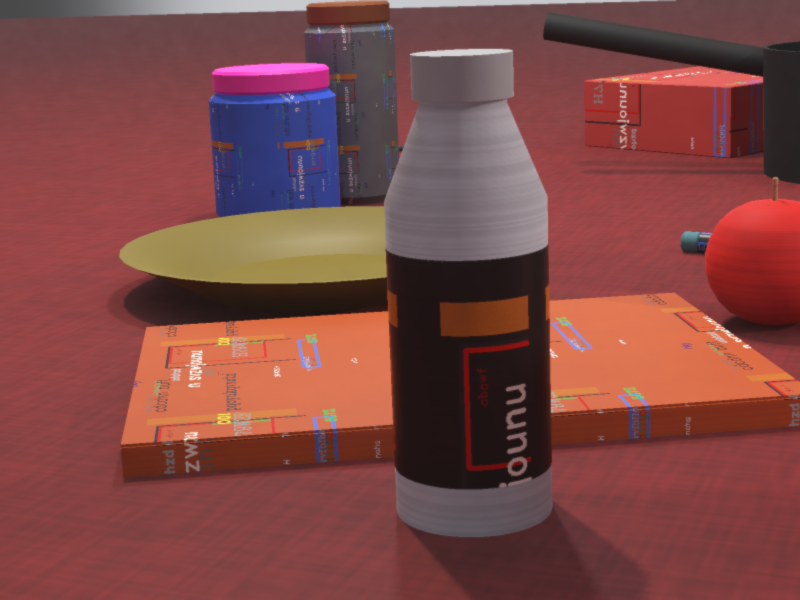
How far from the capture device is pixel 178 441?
491 millimetres

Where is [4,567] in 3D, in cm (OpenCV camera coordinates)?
(-11.5, 7.8, 42.0)

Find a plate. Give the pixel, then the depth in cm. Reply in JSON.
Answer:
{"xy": [274, 259], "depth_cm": 82.9}

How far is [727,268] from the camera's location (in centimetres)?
63.9

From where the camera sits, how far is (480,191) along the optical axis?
1.335 ft

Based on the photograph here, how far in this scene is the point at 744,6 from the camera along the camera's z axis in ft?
14.485

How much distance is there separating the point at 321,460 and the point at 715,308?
26.8 cm

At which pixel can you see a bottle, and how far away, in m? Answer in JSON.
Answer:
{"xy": [468, 306], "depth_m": 0.412}

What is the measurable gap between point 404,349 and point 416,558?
6.1cm

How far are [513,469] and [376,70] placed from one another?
0.625 m

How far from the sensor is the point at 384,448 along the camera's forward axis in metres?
0.500

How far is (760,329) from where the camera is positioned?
65.0cm

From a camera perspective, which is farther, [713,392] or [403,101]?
[403,101]

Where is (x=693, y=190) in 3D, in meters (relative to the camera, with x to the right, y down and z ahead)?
(0.211, -0.079, 1.037)

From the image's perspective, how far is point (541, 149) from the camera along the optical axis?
1.292m

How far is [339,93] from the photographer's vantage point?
3.317 ft

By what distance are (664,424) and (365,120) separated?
1.794 feet

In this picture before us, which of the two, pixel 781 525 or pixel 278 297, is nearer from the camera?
pixel 781 525

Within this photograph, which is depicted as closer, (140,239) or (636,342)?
(636,342)
